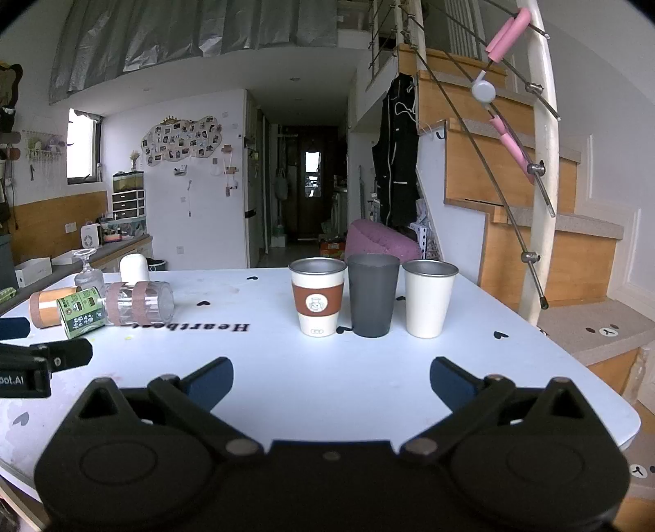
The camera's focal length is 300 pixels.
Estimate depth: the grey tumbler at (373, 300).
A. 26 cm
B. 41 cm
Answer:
B
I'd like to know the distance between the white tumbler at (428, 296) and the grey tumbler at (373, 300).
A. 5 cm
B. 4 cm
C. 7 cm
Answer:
C
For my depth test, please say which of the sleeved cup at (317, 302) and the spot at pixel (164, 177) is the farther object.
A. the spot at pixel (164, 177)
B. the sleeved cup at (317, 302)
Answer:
A
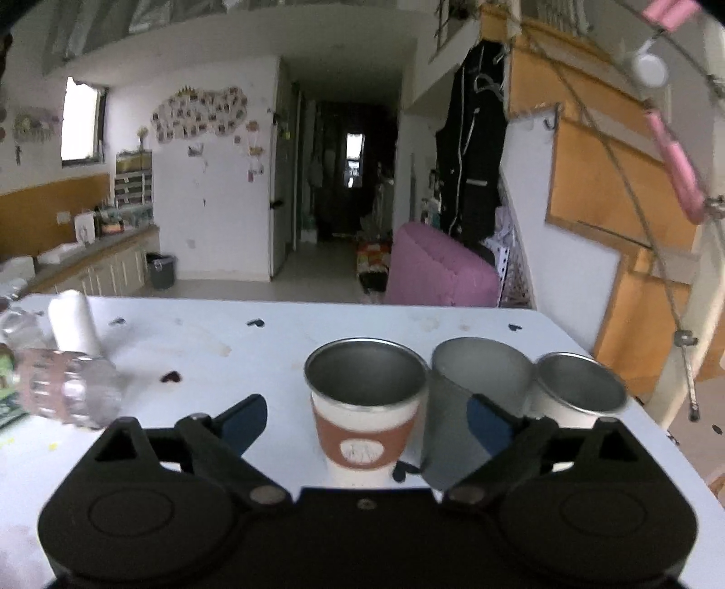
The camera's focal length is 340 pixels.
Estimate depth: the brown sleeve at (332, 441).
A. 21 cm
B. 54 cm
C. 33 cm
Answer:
A
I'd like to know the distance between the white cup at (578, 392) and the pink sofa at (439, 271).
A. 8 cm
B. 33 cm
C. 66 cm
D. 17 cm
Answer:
C
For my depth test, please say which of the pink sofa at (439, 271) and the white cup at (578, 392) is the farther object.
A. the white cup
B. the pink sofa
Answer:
B
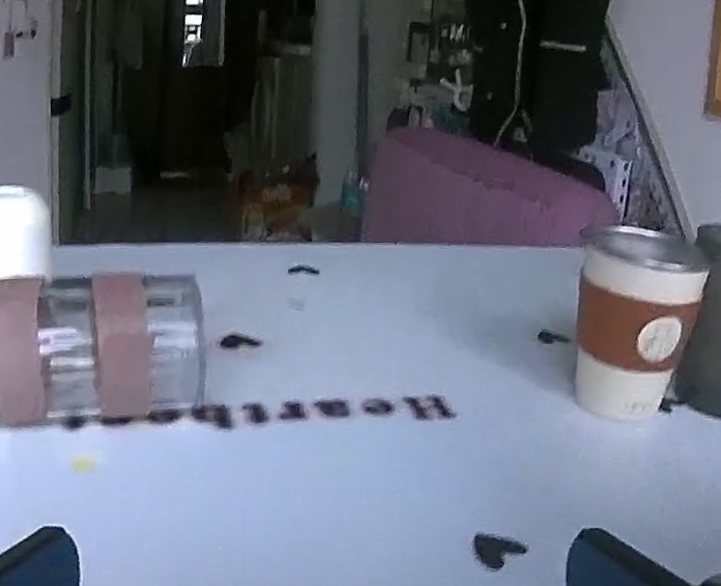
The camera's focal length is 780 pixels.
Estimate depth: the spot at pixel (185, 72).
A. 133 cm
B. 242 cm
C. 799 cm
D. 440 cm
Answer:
D
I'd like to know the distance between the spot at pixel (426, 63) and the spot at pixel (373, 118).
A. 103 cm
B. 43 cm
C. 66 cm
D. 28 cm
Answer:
C
